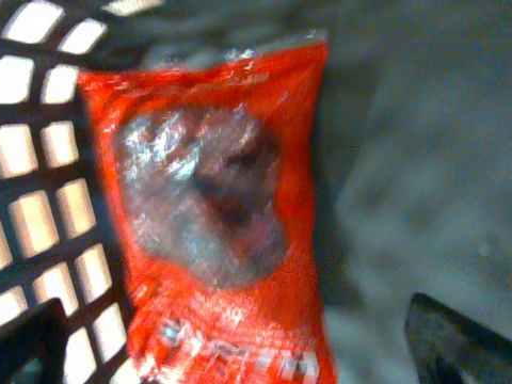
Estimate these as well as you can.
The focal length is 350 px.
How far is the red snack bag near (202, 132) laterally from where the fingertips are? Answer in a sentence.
To line the gripper up with the red snack bag near (202, 132), it needs to move 0.5 in to the left.
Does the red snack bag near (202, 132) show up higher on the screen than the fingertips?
Yes.
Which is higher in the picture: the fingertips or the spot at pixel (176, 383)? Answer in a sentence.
The fingertips are higher in the picture.
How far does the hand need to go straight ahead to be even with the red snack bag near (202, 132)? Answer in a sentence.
Along the gripper's pointing direction, the red snack bag near (202, 132) lies ahead of the fingertips by 2.3 in.
